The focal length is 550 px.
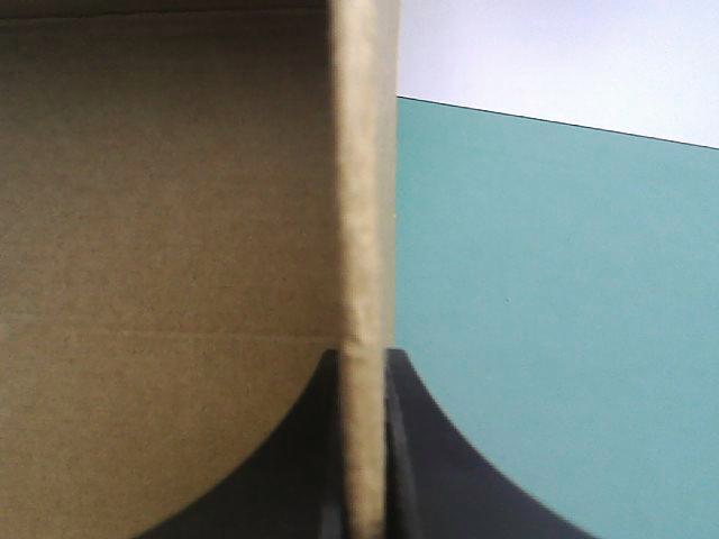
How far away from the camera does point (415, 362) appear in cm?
47.9

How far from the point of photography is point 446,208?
1.772ft

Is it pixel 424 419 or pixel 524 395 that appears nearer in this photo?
pixel 424 419

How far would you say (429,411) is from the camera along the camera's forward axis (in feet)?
0.306

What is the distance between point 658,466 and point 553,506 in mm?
88

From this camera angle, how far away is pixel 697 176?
0.533 meters

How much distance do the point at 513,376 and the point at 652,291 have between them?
0.147m

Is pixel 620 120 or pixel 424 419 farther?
pixel 620 120

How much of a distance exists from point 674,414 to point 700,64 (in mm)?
352

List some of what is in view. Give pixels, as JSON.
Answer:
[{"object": "box", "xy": [169, 225]}]

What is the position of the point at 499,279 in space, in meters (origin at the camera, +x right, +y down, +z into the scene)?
(0.128, 0.032, 0.506)

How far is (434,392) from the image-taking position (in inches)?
18.37

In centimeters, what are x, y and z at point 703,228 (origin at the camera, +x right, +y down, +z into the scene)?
(31.5, -1.4, 51.1)

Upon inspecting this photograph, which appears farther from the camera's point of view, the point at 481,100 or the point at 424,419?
the point at 481,100

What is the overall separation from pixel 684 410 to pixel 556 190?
21.7 centimetres

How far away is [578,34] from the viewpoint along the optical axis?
1.878 feet

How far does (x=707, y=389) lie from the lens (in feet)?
1.485

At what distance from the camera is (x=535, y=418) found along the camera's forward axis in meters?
0.452
